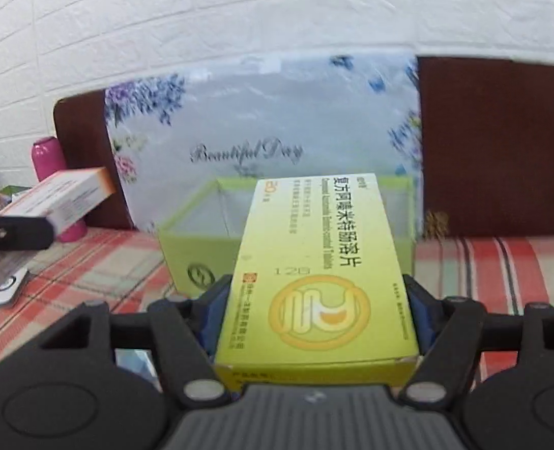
Query: I want to know how far the point at 407,349 is from the camera. Answer in m. A rough figure will do. Answer in JSON.
Result: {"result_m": 0.10}
Query: camera to the point at 478,54 longer than camera to the point at 282,341? Answer in JSON.
Result: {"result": true}
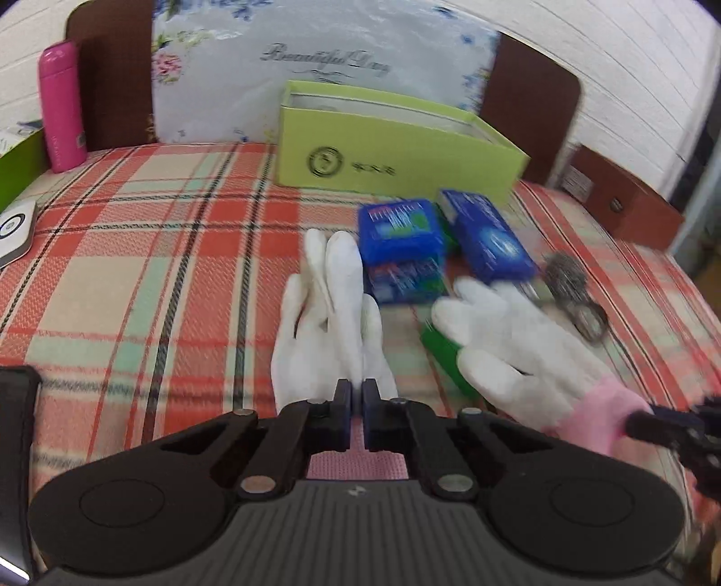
Query: I want to know how far the point at 338,331 is from the camera. Answer in m. A rough figure will do. Answer in JSON.
Result: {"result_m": 0.16}
Query: camera to the point at 488,206 longer than camera to the point at 457,338? Answer in JSON.
Result: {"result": true}
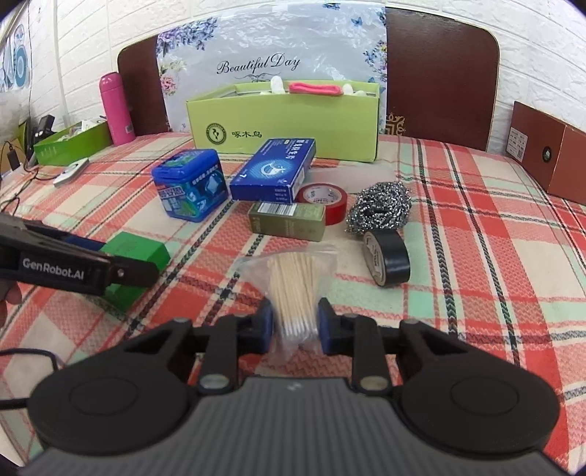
Query: I want to know how far the point at 236,347 is from the camera. Answer in m. A rough figure will do. Answer in JSON.
Result: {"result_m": 0.07}
Query: camera to the point at 263,113 longer than camera to the point at 209,345? Answer in JSON.
Result: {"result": true}
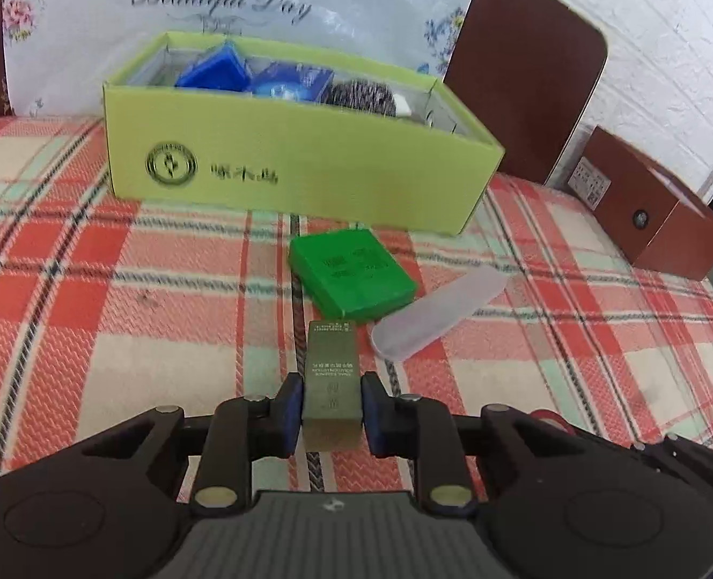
Query: I want to know how far the point at 47,106 is from the camera. Answer in m. A rough figure will do. Answer in JSON.
Result: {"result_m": 0.30}
Query: camera to the point at 404,67 longer than camera to the point at 144,483? Answer in JSON.
Result: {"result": true}
